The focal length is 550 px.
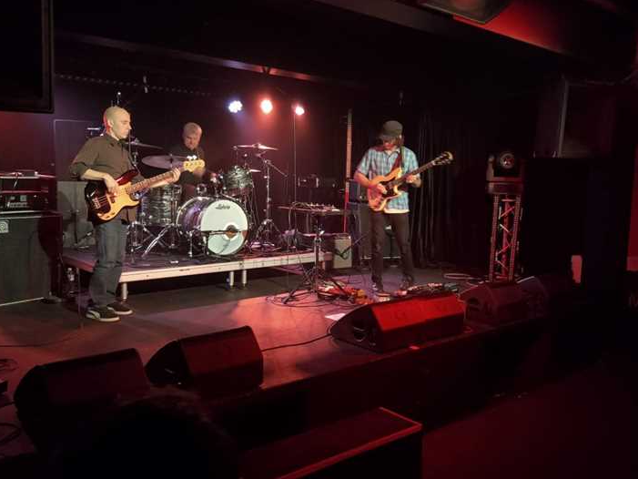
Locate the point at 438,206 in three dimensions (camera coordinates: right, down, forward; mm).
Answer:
(1989, -554, 9036)

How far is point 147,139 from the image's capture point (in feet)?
28.5

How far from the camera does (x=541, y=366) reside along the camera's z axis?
15.4 feet

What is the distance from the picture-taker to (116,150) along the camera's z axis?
5154 millimetres

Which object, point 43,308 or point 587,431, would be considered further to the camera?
point 43,308

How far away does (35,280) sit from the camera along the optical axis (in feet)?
20.1

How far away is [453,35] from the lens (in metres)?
5.05

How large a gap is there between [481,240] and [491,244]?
131 centimetres

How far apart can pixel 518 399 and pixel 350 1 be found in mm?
3385

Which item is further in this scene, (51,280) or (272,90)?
(272,90)

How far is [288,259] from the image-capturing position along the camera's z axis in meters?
7.35

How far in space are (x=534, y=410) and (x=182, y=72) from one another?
6541 mm

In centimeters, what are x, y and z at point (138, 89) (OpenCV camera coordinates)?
(-271, -226, 832)

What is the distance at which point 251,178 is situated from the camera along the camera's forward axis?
8679mm

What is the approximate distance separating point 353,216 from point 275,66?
2.84 m

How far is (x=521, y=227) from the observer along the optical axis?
7.38 metres

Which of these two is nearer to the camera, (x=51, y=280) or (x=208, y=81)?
(x=51, y=280)

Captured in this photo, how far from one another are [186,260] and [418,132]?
4.58 metres

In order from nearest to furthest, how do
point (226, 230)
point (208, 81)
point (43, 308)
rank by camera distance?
point (43, 308), point (226, 230), point (208, 81)

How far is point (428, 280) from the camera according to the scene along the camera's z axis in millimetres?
7403

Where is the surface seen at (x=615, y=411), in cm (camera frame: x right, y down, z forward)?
(222, 128, 401)

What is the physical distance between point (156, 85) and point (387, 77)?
11.5ft

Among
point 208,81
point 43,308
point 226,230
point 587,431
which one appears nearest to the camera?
point 587,431
